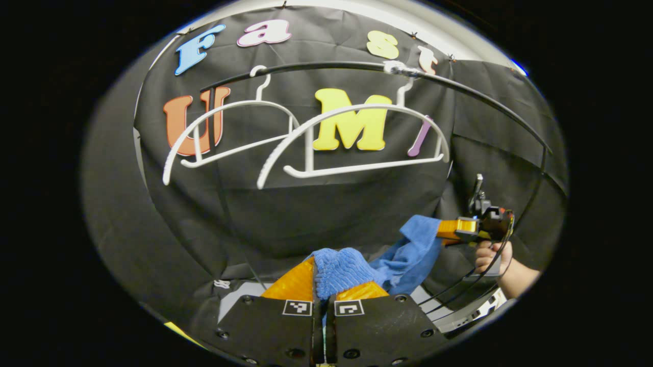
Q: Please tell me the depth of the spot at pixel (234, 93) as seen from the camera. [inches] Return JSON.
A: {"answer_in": 16.7}
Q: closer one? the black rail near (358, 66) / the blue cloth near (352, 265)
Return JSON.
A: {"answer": "blue cloth"}
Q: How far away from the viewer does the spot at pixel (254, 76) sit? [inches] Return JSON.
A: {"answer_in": 8.2}
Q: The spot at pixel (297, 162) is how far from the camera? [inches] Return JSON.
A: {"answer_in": 24.8}
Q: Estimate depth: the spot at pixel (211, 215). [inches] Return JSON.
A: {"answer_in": 24.6}
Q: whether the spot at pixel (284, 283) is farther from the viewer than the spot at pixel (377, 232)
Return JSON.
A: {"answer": false}
